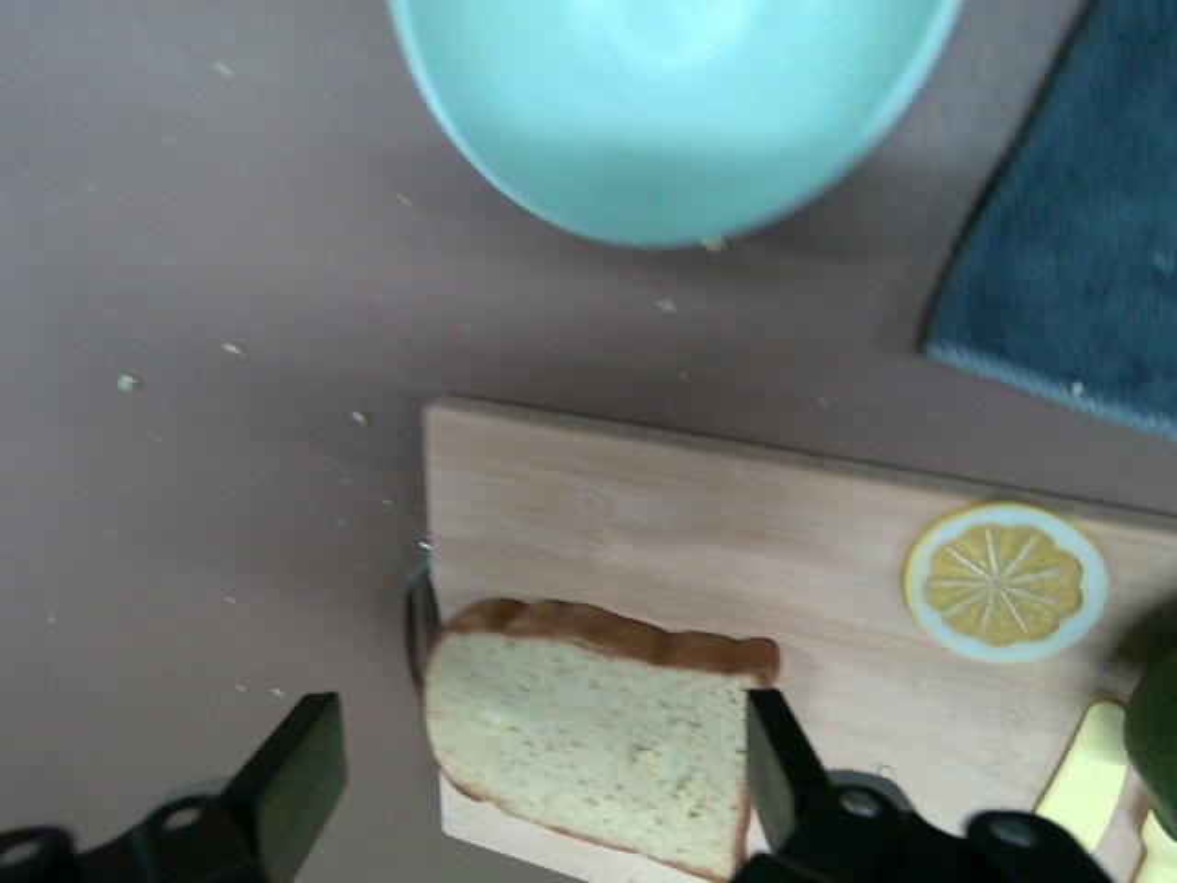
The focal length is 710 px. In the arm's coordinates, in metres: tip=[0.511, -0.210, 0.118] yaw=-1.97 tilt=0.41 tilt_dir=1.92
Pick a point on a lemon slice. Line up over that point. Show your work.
Lemon slice: at (1003, 580)
Spot straight below the gripper: (649, 499)
Gap right in the image ≈ 0.119 m
Gap up in the image ≈ -0.012 m
Image right, in the arm's axes = (cos(yaw), sin(yaw)) = (cos(-1.97), sin(-1.97)) = (-0.389, -0.921)
Image up, in the arm's axes = (-sin(yaw), cos(yaw)) = (0.921, -0.389)
Move = gap right × image right + gap up × image up = 0.119 × (-0.389, -0.921) + (-0.012) × (0.921, -0.389) = (-0.057, -0.105) m
New position = tip + move = (0.511, -0.210) + (-0.057, -0.105) = (0.454, -0.315) m
Length of the move = √((-0.057)² + (-0.105)²) = 0.119 m
Lined up before the move (within 0.02 m)? 0.119 ≥ 0.02, so no
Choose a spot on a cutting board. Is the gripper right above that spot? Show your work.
Cutting board: at (675, 532)
Spot straight below the gripper: (649, 499)
Gap right in the image ≈ 0.010 m
Gap up in the image ≈ -0.012 m
Image right, in the arm's axes = (cos(yaw), sin(yaw)) = (cos(-1.97), sin(-1.97)) = (-0.389, -0.921)
Image up, in the arm's axes = (-sin(yaw), cos(yaw)) = (0.921, -0.389)
Move = gap right × image right + gap up × image up = 0.010 × (-0.389, -0.921) + (-0.012) × (0.921, -0.389) = (-0.015, -0.005) m
New position = tip + move = (0.511, -0.210) + (-0.015, -0.005) = (0.496, -0.215) m
Length of the move = √((-0.015)² + (-0.005)²) = 0.016 m
Lined up (within 0.02 m)? 0.016 < 0.02, so yes
